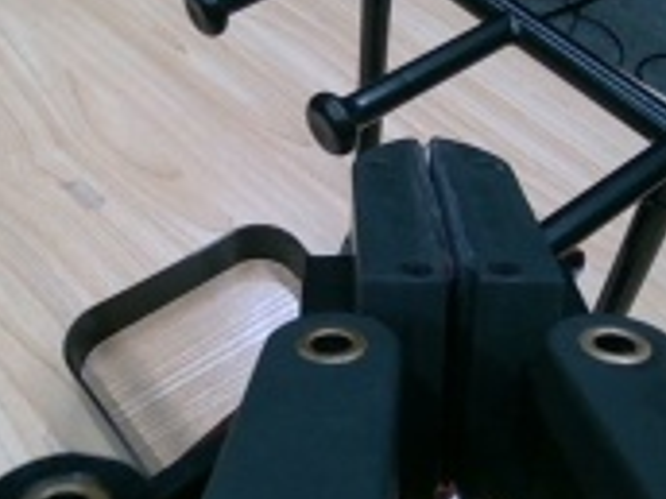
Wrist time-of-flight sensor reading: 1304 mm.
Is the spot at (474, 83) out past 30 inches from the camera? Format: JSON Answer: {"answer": false}
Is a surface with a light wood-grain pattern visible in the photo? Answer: Yes, it is visible.
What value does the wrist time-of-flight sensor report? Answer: The wrist time-of-flight sensor reports 1304 mm.
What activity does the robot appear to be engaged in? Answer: Positioning the gripper near a black frame
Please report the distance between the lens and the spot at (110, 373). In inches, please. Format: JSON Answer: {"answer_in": 12.7}
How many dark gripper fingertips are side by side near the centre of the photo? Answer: Two fingertips
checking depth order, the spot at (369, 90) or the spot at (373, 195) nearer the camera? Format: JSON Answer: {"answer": "spot at (373, 195)"}
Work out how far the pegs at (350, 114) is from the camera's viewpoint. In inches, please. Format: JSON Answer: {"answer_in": 6.1}
